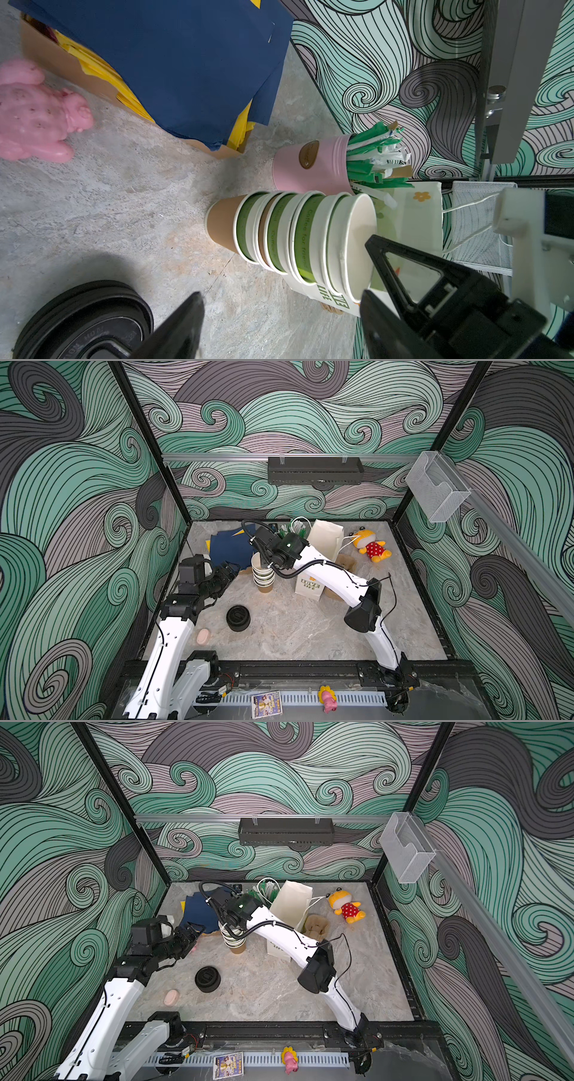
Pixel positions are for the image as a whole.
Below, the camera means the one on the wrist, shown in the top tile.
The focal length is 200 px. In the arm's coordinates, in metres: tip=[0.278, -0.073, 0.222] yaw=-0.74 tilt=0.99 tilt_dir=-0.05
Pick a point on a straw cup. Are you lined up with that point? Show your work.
Straw cup: at (305, 173)
Going straight down, the gripper lands at: (138, 245)
Error right in the image ≈ 0.226 m
Error up in the image ≈ 0.094 m
Image right, in the arm's axes = (cos(yaw), sin(yaw)) = (cos(-0.74), sin(-0.74)) = (0.738, -0.674)
Image up, in the arm's axes = (-sin(yaw), cos(yaw)) = (0.674, 0.738)
Move = error right × image right + error up × image up = 0.226 × (0.738, -0.674) + 0.094 × (0.674, 0.738) = (0.230, -0.083) m
New position = tip + move = (0.278, -0.073) + (0.230, -0.083) = (0.508, -0.156) m
Length of the move = √(0.230² + (-0.083)²) = 0.245 m
Lined up (within 0.02 m)? 0.245 ≥ 0.02, so no
